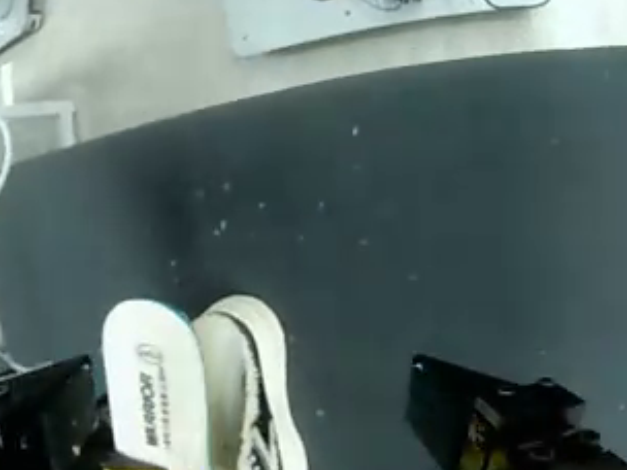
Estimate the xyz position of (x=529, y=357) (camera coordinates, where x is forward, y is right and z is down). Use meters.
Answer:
(0.310, 0.175, 0.098)

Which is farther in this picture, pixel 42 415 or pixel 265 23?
pixel 265 23

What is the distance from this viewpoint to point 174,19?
1.15m

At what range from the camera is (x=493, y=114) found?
0.28m

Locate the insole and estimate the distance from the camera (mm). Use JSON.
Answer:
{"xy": [155, 429], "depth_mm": 222}

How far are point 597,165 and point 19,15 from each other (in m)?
2.00

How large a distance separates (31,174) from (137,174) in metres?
0.21

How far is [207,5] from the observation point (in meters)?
1.10

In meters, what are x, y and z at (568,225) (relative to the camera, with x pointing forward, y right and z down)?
(0.277, 0.185, -0.004)

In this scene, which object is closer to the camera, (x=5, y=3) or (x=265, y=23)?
(x=265, y=23)

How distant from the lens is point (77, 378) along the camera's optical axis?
0.09 metres

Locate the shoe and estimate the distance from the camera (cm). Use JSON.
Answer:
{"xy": [258, 407], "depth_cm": 34.3}

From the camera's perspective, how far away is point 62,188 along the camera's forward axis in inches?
18.40

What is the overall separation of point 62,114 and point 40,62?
33.1 centimetres

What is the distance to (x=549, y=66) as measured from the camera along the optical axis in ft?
0.84

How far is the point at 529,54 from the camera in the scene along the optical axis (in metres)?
0.26

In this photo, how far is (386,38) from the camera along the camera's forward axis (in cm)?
93.8

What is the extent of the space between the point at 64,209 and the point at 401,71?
1.371 feet

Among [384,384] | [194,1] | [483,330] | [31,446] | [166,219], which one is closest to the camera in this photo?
[31,446]
